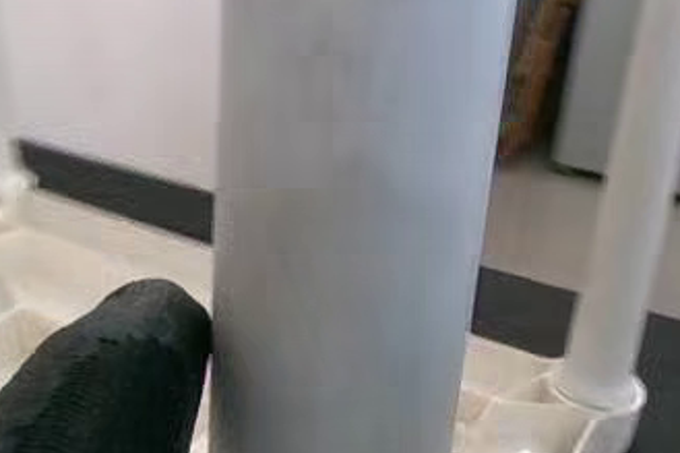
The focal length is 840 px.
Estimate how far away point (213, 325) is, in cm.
9.2
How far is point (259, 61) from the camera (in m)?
0.079
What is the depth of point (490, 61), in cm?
8.1
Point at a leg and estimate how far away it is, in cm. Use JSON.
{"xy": [356, 199], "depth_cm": 7.9}
